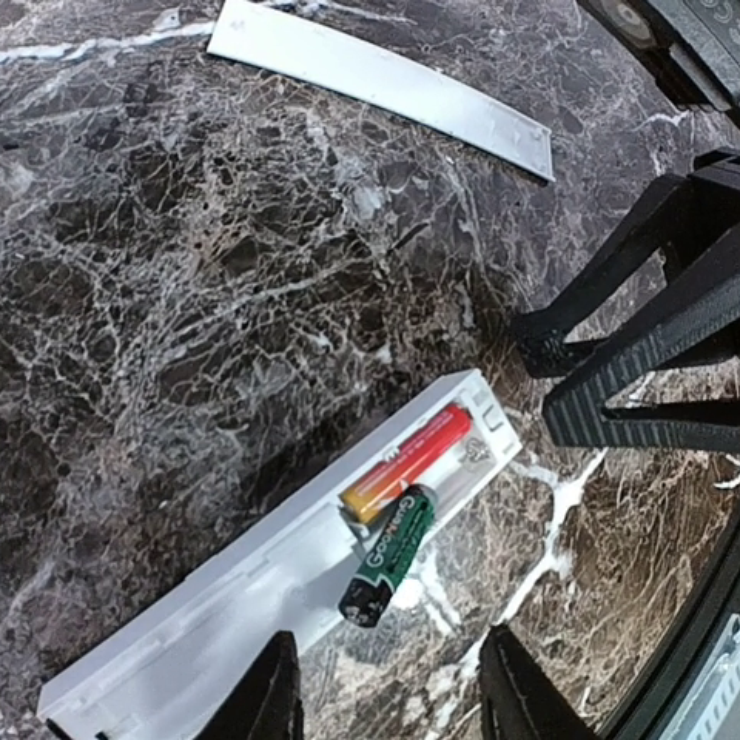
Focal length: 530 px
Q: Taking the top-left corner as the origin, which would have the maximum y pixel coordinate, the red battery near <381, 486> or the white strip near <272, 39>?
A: the red battery
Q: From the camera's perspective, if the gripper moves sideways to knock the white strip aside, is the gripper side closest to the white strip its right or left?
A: left
